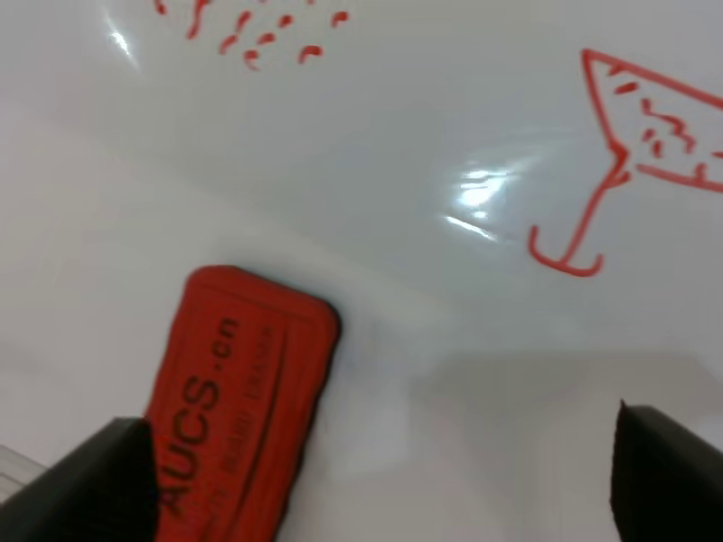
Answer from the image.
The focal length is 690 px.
[INFO] gripper approach offset of the eraser (cm): 11.6
[INFO] left/right shift for the eraser (cm; positive means right): -4.7
